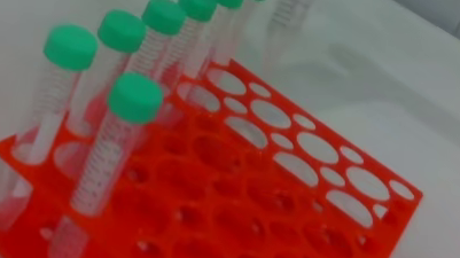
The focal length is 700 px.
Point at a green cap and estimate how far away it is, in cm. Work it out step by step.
Location: (70, 47)
Edges: (47, 39), (95, 55)
Span in the image = sqrt((95 - 47)^2 + (55 - 39)^2) = 51 px
Real span ≈ 2.1 cm
Depth = focal length * real span / span in the image = 700 * 2.1 / 51 = 28.8 cm
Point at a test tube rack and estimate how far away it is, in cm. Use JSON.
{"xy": [243, 204], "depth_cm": 35.7}
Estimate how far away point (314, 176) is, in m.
0.436
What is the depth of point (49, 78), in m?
0.300
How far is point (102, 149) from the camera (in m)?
0.296
